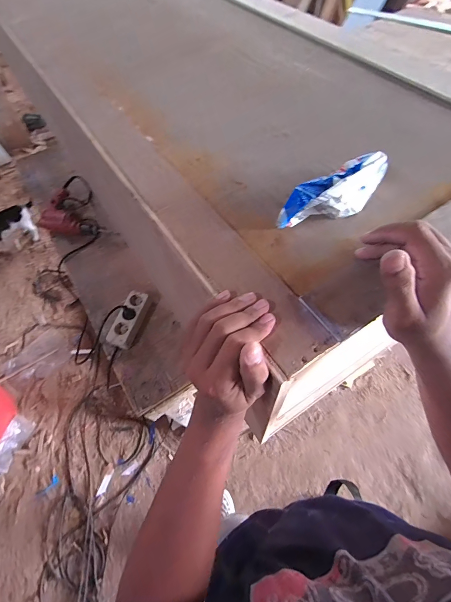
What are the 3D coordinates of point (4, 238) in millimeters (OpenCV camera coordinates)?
(-1562, -444, 2200)

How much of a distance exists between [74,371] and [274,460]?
1139mm

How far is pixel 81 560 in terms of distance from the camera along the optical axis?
130.3 cm

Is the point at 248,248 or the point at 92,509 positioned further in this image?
the point at 92,509

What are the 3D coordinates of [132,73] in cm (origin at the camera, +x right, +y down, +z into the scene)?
(-18.6, -45.5, 62.3)

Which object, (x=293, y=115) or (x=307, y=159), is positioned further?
(x=293, y=115)

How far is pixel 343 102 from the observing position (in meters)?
0.498

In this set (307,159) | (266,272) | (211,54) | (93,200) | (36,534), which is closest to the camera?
(266,272)

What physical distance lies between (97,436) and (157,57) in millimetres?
1543

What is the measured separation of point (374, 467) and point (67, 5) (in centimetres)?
199.0

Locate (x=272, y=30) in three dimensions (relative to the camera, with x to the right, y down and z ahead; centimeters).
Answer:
(10.1, -58.6, 67.5)

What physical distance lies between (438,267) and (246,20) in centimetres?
75.1

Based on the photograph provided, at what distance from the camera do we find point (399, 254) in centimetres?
25.1

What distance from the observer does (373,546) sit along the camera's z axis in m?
0.338

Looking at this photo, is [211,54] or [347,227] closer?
[347,227]

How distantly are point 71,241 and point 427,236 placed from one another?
1056 millimetres

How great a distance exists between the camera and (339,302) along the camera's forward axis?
12.57 inches

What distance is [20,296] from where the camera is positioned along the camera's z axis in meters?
2.003

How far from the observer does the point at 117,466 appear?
4.782ft

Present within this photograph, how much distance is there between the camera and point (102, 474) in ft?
4.744

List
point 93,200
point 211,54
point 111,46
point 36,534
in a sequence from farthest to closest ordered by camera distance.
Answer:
point 36,534
point 93,200
point 111,46
point 211,54

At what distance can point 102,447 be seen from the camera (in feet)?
4.937

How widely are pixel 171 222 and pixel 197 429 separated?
0.250m
